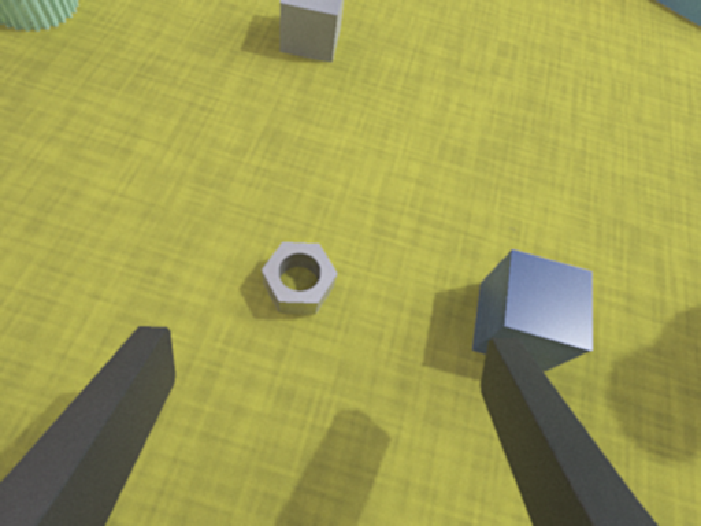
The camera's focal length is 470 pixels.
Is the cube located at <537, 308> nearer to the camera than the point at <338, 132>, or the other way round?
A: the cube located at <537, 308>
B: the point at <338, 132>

A

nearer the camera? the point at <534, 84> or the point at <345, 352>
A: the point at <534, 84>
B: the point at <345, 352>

B

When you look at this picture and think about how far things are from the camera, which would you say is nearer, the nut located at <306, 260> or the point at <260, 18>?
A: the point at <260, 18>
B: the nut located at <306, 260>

B

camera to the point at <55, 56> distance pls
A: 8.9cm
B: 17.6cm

B

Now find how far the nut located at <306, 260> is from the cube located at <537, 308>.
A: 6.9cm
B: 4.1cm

A

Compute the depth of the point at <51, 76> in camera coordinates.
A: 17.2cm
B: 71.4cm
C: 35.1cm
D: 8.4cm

A

